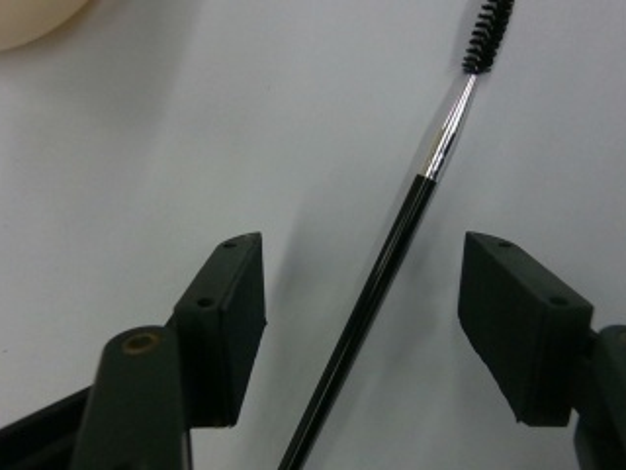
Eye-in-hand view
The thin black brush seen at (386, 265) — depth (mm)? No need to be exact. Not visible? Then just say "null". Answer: Around 121 mm.
